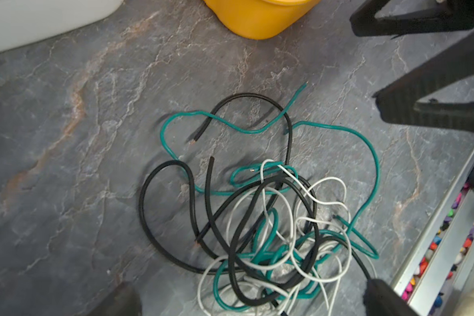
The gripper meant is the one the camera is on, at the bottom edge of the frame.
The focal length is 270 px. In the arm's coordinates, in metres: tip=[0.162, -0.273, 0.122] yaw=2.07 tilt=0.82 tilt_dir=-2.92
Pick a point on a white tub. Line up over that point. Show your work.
White tub: at (18, 5)
Going straight down, the gripper lands at: (200, 269)
Gap right in the image ≈ -0.119 m
Gap up in the image ≈ 0.140 m
Image right, in the arm's axes = (cos(yaw), sin(yaw)) = (cos(2.07), sin(2.07)) = (-0.479, 0.878)
Image up, in the arm's axes = (-sin(yaw), cos(yaw)) = (-0.878, -0.479)
Move = gap right × image right + gap up × image up = -0.119 × (-0.479, 0.878) + 0.140 × (-0.878, -0.479) = (-0.066, -0.172) m
New position = tip + move = (0.162, -0.273) + (-0.066, -0.172) = (0.096, -0.445) m
Length of the move = √((-0.066)² + (-0.172)²) = 0.184 m
Already lined up (within 0.02 m)? 0.184 ≥ 0.02, so no
